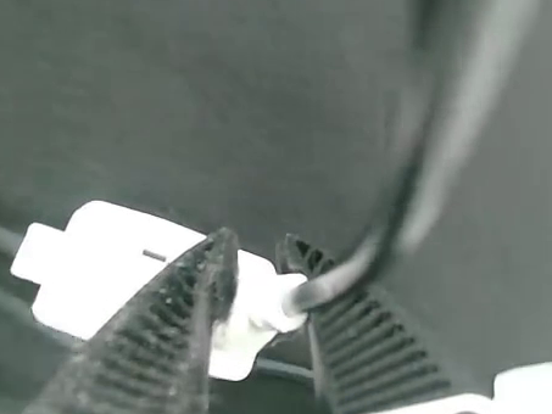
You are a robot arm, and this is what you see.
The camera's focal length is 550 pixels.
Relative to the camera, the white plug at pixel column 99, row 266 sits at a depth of 0.126m.
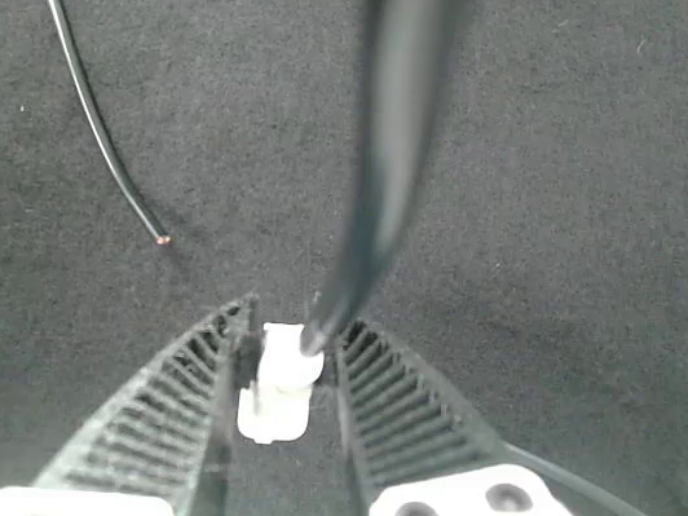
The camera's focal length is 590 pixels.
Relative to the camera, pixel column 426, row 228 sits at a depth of 0.213m.
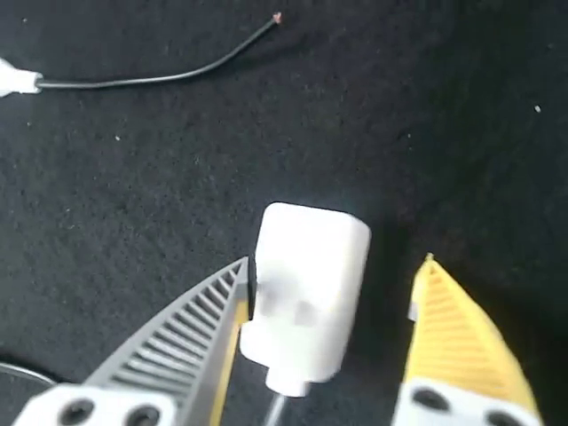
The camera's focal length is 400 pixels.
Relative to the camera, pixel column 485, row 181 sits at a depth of 0.125m.
